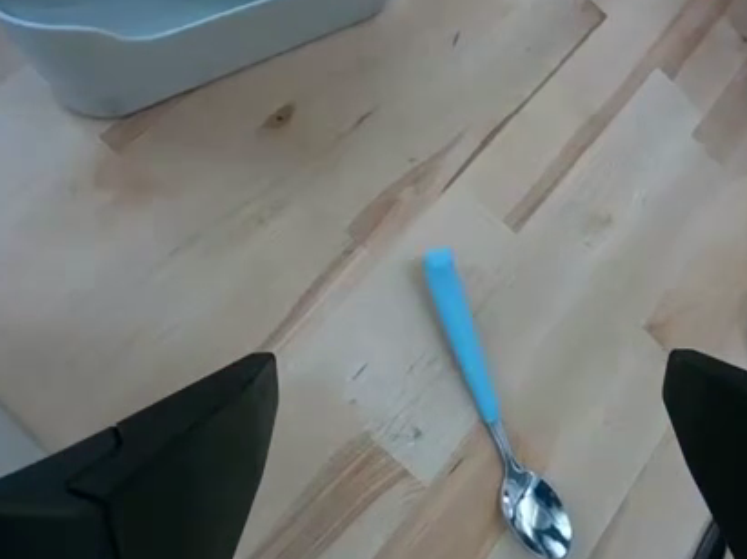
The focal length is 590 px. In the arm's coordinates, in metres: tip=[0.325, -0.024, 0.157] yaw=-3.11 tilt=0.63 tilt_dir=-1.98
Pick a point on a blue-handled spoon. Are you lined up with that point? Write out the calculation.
Blue-handled spoon: pixel (533, 512)
Where the gripper would land if lowered vertically: (334, 389)
Offset right in the image ≈ 0.093 m
Offset up in the image ≈ -0.058 m
Image right, in the arm's axes = (cos(yaw), sin(yaw)) = (cos(-3.11), sin(-3.11)) = (-1.000, -0.032)
Image up, in the arm's axes = (-sin(yaw), cos(yaw)) = (0.032, -1.000)
Move = offset right × image right + offset up × image up = 0.093 × (-1.000, -0.032) + (-0.058) × (0.032, -1.000) = (-0.095, 0.055) m
Target = tip + move = (0.325, -0.024) + (-0.095, 0.055) = (0.230, 0.031) m
Distance to move = √((-0.095)² + 0.055²) = 0.110 m
Lined up (within 0.02 m)? 0.110 ≥ 0.02, so no
